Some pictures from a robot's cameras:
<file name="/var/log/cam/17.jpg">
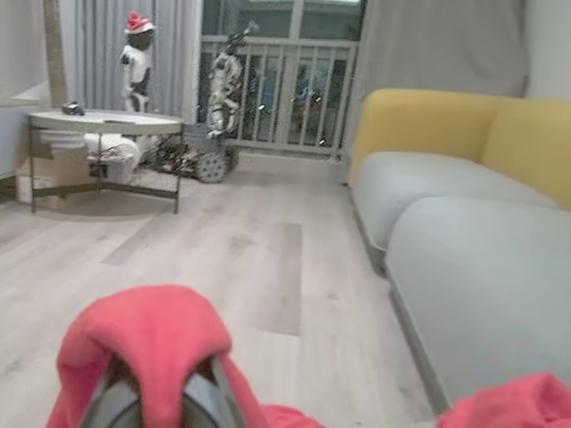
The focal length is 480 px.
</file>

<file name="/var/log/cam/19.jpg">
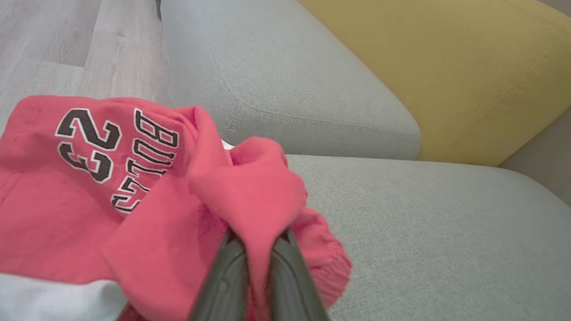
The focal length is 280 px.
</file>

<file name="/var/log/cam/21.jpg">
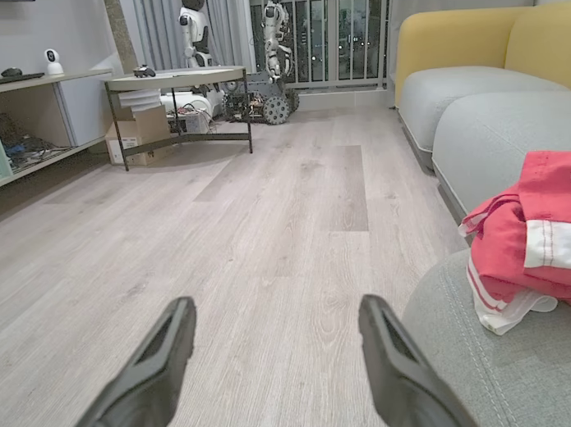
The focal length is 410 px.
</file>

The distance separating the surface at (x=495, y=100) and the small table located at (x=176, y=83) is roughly 1.56 m.
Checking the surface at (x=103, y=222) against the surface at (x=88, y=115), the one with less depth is the surface at (x=103, y=222).
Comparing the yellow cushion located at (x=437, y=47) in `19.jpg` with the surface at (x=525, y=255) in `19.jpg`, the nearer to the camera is the surface at (x=525, y=255) in `19.jpg`.
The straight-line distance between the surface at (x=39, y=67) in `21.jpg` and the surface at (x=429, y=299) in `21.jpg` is 2.71 m.
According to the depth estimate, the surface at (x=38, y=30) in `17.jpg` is 3.02 m from the camera.
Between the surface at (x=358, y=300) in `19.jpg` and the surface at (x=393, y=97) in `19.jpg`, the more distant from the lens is the surface at (x=393, y=97) in `19.jpg`.
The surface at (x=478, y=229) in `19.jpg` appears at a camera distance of 0.46 m.
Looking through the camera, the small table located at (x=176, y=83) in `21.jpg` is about 2.26 m away.
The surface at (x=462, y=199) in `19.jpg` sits 0.52 m from the camera.
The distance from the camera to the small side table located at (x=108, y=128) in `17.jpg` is 2.19 m.
